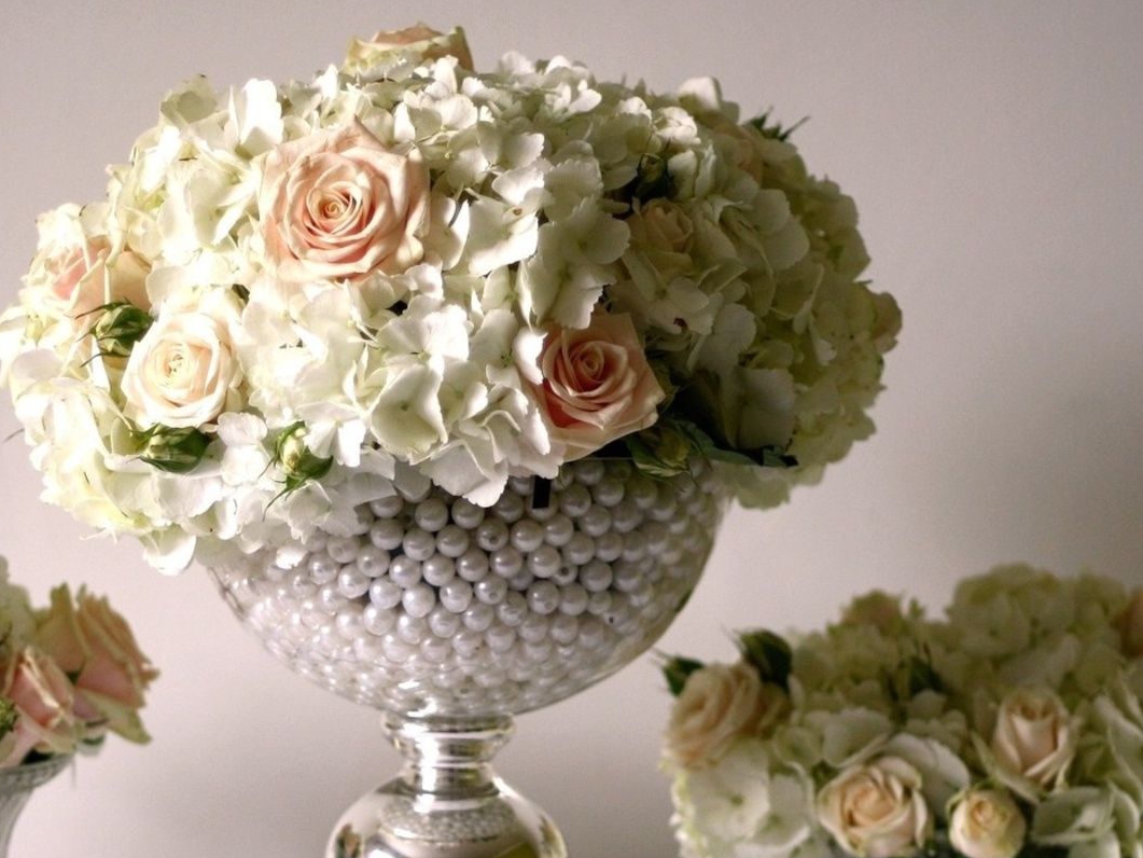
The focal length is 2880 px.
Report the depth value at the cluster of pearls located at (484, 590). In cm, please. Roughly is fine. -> 110cm.
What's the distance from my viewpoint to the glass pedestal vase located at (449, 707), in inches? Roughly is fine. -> 46in.
